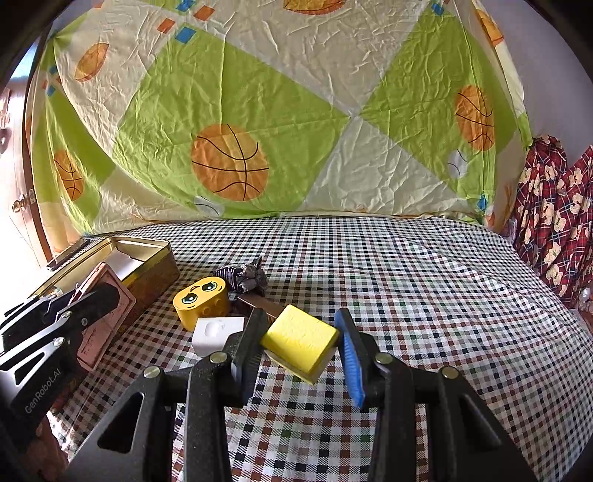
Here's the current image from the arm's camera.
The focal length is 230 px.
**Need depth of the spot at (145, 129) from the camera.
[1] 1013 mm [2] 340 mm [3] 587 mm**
[2]

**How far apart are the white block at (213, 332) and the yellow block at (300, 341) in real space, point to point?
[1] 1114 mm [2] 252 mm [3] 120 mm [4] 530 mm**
[3]

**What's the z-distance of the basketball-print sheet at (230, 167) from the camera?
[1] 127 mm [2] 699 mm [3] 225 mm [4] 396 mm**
[4]

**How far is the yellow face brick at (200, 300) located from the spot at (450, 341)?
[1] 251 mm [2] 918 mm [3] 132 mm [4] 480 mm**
[1]

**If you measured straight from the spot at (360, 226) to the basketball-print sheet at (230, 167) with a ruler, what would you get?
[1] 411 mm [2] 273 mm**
[2]

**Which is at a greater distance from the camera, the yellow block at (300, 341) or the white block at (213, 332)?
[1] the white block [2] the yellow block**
[1]

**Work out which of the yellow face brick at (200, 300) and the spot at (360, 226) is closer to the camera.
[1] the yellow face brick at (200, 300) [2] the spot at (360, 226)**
[1]

